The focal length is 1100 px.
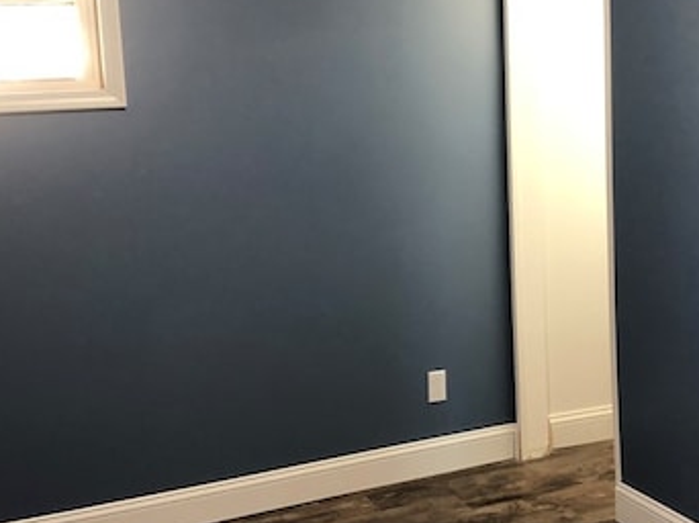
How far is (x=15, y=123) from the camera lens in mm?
3387

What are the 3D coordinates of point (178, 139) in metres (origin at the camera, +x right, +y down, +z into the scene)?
(-0.54, -0.39, 3.58)

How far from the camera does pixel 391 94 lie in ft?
12.6

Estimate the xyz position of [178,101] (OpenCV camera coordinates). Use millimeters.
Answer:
(-542, -511, 3564)

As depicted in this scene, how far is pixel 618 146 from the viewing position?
3349 millimetres

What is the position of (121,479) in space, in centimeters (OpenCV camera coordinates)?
(-74, 71, 365)

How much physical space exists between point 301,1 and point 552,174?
3.76 ft

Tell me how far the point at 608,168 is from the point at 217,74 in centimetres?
128

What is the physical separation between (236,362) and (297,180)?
2.12 feet

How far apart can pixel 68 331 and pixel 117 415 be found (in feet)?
1.05

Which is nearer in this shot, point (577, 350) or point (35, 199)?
point (35, 199)

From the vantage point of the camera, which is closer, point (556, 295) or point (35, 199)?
point (35, 199)

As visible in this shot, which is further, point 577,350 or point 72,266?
point 577,350

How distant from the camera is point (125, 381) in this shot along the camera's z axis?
142 inches

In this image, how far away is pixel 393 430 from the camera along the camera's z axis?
13.1 feet

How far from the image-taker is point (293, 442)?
12.7ft

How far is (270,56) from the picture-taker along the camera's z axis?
365 cm

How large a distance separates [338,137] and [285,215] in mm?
323

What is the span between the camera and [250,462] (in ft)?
12.5

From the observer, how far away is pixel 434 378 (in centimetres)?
403

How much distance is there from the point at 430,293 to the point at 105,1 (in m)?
1.49
